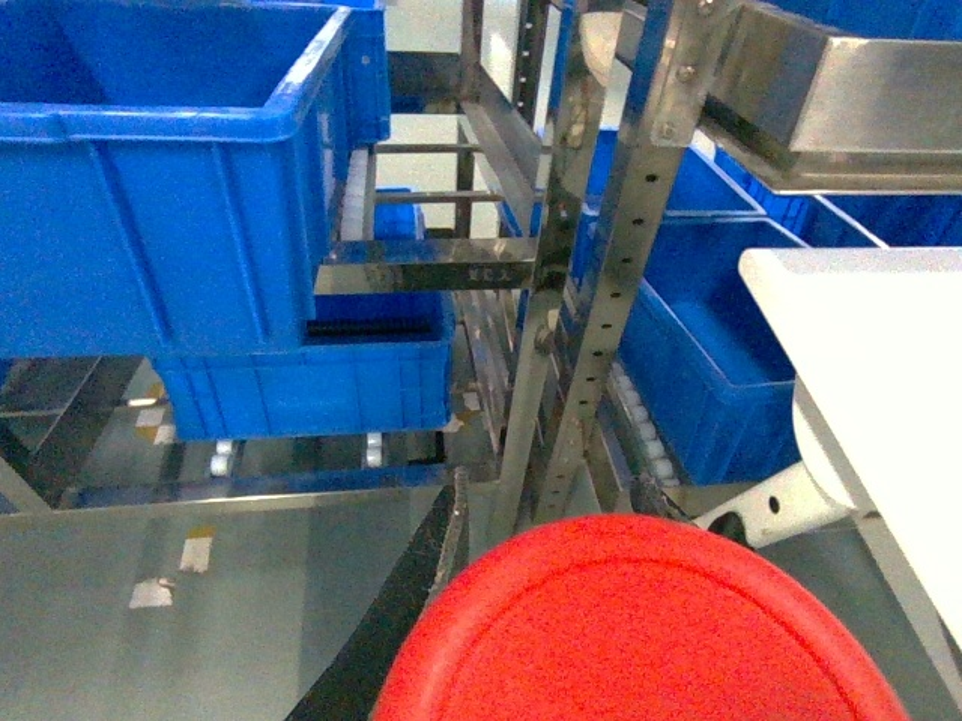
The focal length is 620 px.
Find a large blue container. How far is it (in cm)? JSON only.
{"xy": [372, 368], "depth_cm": 86.7}
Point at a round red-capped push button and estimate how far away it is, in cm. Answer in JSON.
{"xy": [595, 616], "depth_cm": 6.5}
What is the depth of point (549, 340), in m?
0.70
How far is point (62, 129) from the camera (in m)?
0.32
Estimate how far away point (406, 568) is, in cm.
7.8
